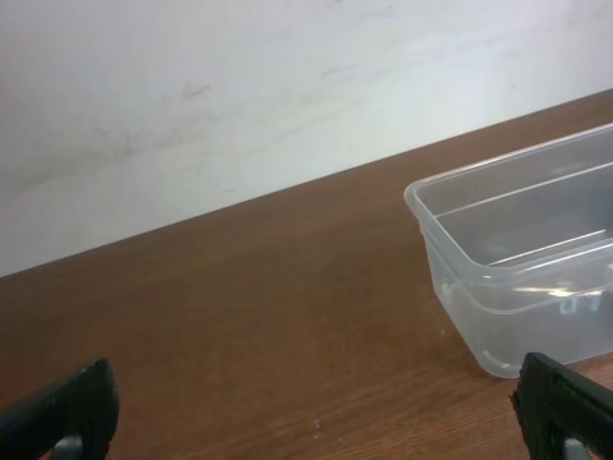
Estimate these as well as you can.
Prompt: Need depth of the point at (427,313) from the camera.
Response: I'd say 337 millimeters.

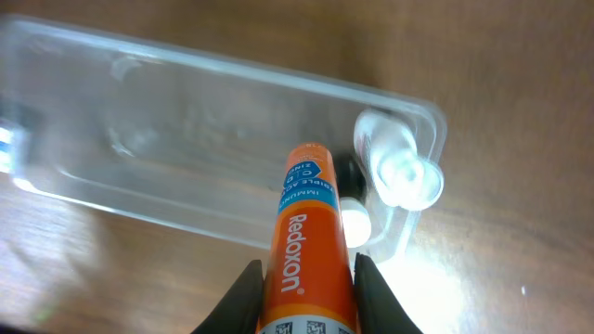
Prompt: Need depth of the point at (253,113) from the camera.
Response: I'd say 308 millimeters.

